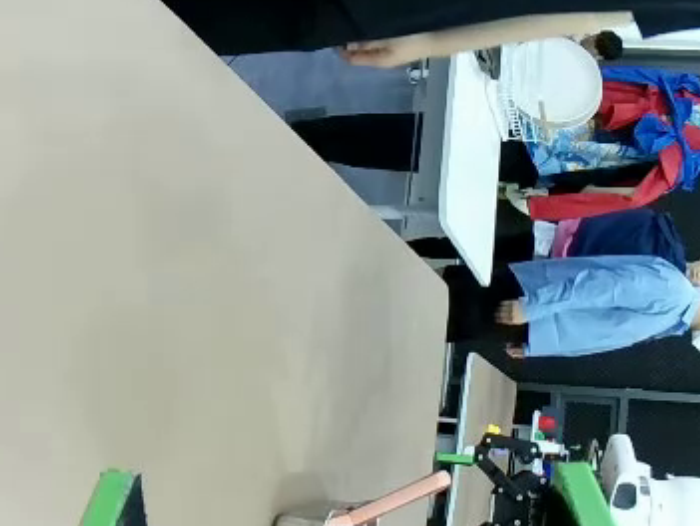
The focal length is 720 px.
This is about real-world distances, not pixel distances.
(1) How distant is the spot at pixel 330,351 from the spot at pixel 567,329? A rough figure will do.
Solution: 1417 mm
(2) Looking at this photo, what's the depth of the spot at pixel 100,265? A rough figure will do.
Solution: 427 mm
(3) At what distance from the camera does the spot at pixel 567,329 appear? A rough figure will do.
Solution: 2039 mm
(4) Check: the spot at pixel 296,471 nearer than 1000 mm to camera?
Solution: yes
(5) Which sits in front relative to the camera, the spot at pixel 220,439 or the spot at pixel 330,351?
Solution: the spot at pixel 220,439
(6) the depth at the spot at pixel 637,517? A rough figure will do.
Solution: 632 mm
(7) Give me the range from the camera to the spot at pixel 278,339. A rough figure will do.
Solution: 664 mm
